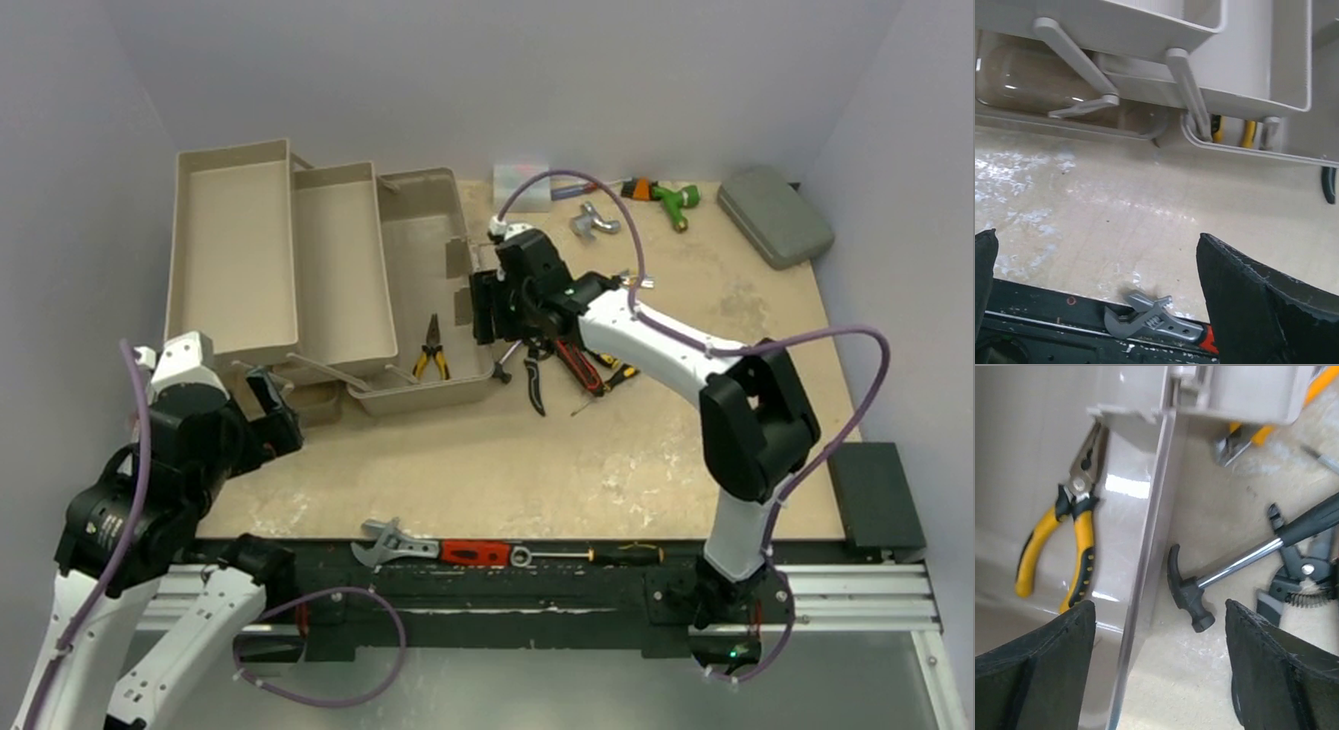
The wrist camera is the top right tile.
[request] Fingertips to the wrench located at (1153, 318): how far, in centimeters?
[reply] 26.2 cm.
